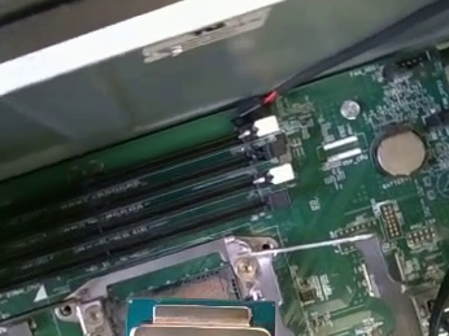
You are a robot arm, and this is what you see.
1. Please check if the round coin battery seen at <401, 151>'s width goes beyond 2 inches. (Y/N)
N.
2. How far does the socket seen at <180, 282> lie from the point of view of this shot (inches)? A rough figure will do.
9 inches.
